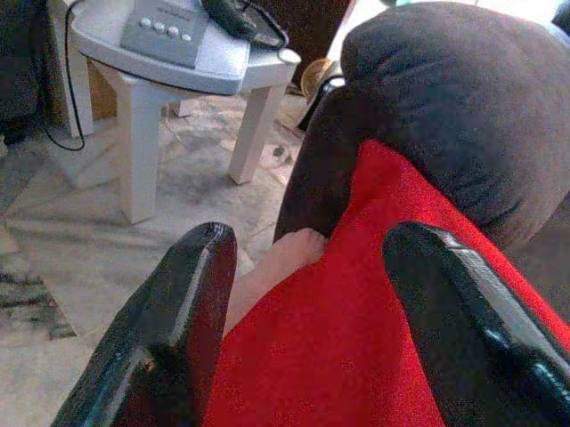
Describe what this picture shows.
Two dark gripper fingers reach over a bright red cloth beside a dark cushioned seat, with a bare foot, a small white table and a tiled floor nearby.
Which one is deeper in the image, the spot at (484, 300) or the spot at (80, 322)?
the spot at (80, 322)
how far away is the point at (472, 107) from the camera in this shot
0.310 metres
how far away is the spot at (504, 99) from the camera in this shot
0.314 metres
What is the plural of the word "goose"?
The plural of "goose" is "geese".
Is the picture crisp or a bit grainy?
The picture is a bit grainy and soft, with little fine detail.
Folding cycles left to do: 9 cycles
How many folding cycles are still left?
There are 9 cycles left.
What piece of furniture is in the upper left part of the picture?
It is a small white table with a grey device on it.
